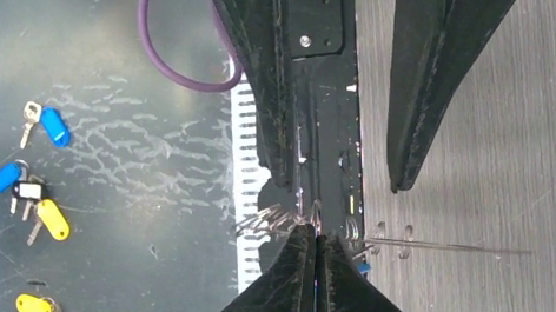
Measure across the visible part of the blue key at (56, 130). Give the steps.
Real span ≈ 5.0 cm
Edges: (43, 108), (66, 145)
Apparent span = sqrt((66 - 43)^2 + (145 - 108)^2) = 44 px
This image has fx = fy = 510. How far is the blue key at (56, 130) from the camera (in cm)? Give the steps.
Distance = focal length * real span / apparent span = 510 * 5.0 / 44 = 58.0 cm
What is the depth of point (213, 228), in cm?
51.2
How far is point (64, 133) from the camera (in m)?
0.554
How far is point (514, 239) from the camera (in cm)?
44.0
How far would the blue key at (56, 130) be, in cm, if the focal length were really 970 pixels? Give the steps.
Distance = focal length * real span / apparent span = 970 * 5.0 / 44 = 110.2 cm
